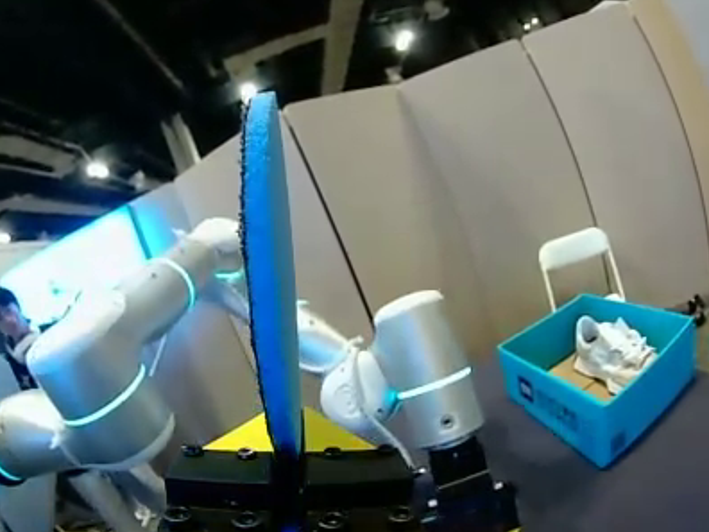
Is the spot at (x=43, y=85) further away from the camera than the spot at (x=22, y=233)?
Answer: no
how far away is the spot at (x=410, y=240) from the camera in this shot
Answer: ~1.9 m
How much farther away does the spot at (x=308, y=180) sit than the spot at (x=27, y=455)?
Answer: ~1.4 m
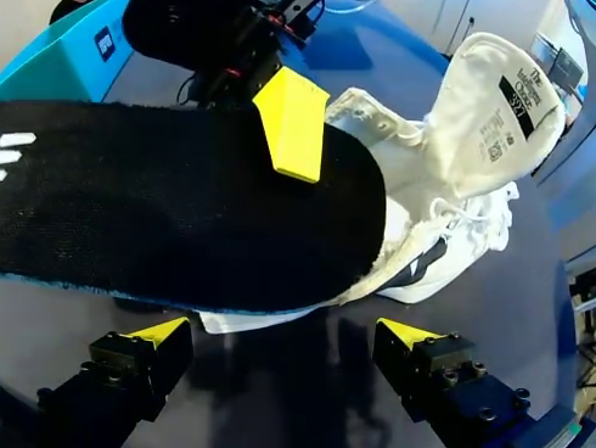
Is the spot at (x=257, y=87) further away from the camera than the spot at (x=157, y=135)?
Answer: yes
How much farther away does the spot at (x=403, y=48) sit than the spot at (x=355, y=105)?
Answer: ~0.3 m
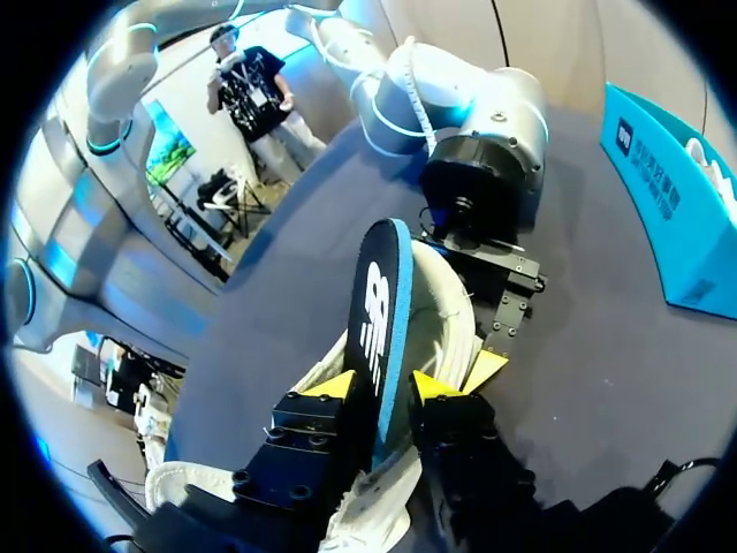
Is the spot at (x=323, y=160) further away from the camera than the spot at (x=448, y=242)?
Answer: yes
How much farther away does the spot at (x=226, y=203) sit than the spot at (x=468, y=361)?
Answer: ~1.6 m
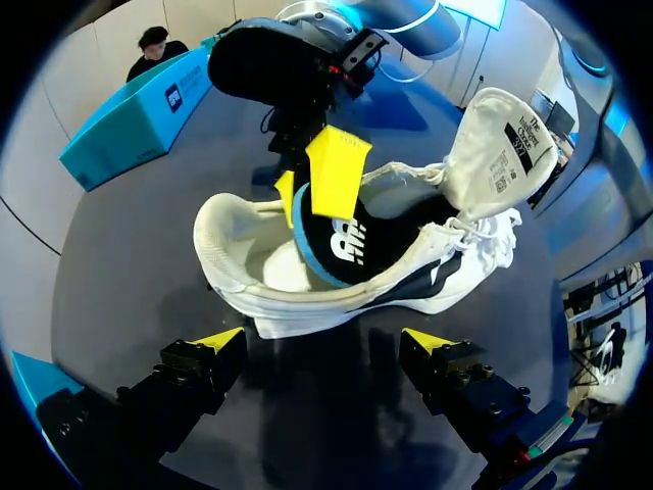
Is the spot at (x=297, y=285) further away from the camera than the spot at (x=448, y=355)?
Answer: yes
